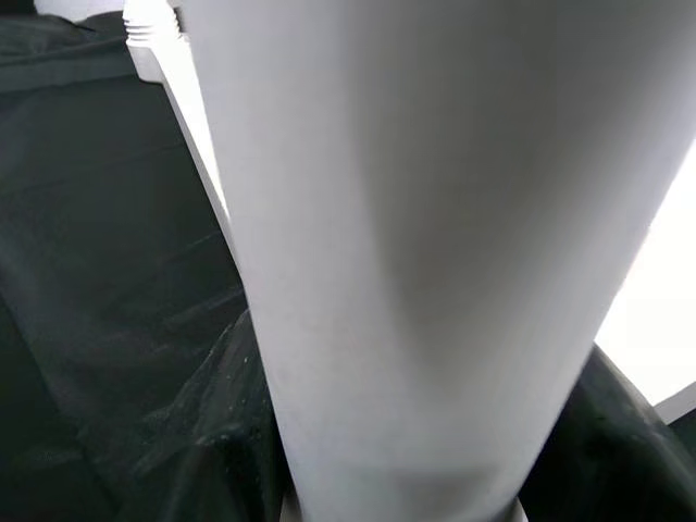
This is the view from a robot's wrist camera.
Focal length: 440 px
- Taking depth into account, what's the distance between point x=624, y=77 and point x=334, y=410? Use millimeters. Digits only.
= 48
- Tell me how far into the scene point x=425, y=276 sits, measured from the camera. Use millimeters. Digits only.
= 50
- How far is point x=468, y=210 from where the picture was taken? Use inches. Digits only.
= 1.8
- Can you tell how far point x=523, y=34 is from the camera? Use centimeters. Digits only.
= 3.7
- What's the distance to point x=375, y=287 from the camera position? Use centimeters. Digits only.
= 5.2
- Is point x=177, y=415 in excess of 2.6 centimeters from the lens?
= yep
